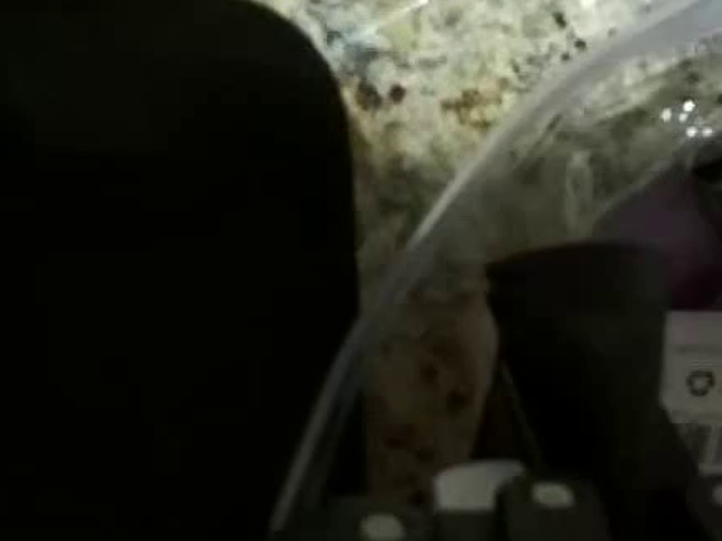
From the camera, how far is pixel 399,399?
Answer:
Approximately 8.8 in
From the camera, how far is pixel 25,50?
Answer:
Approximately 6.0 in
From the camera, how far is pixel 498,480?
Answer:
Approximately 5.3 in
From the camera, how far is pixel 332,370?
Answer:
Approximately 6.3 in
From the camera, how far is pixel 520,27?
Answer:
Approximately 10.0 in
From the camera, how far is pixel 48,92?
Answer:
Approximately 6.0 in
